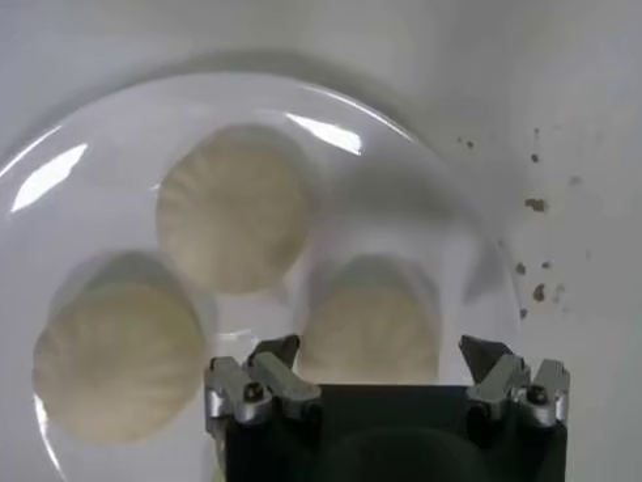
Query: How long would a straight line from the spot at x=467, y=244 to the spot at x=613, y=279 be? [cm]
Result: Approximately 11.3 centimeters.
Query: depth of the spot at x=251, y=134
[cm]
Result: Approximately 23.3 centimeters.
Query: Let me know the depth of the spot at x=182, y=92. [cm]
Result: Approximately 22.3 centimeters.
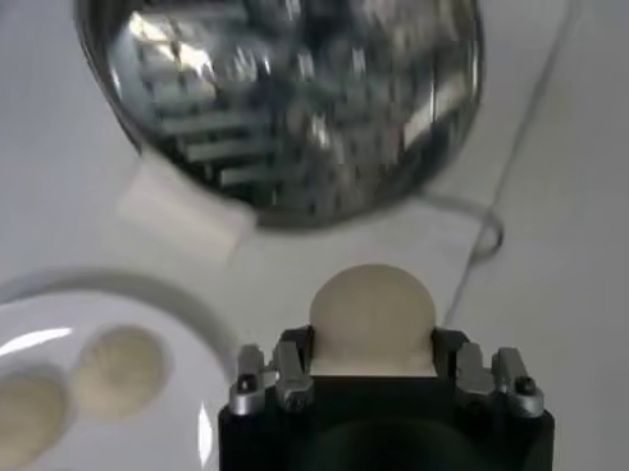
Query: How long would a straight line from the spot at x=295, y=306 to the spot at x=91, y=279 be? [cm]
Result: Approximately 21.9 centimeters.
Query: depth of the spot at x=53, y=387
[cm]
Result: Approximately 43.7 centimeters.
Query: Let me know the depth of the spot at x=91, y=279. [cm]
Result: Approximately 45.7 centimeters.
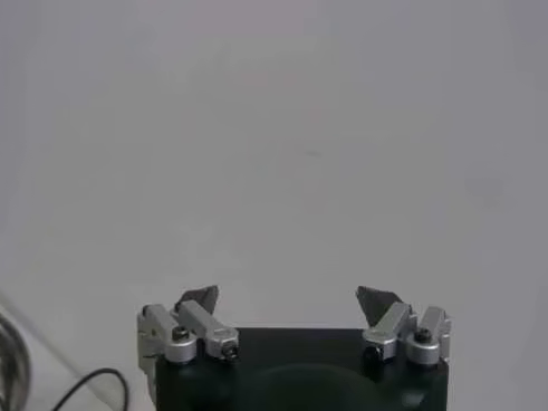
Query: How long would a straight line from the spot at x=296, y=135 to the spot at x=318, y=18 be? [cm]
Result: Approximately 12.7 centimeters.
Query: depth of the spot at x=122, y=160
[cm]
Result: Approximately 54.1 centimeters.
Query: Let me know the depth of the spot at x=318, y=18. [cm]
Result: Approximately 39.5 centimeters.
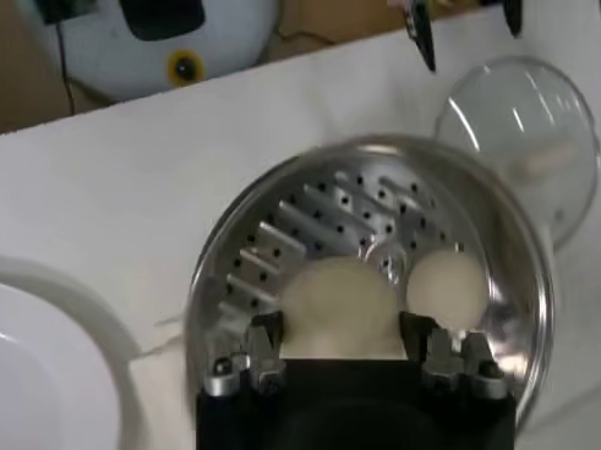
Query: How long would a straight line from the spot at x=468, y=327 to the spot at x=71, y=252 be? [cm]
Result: Approximately 40.6 centimeters.
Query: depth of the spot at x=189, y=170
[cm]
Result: Approximately 46.1 centimeters.
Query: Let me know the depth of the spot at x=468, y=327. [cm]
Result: Approximately 34.0 centimeters.
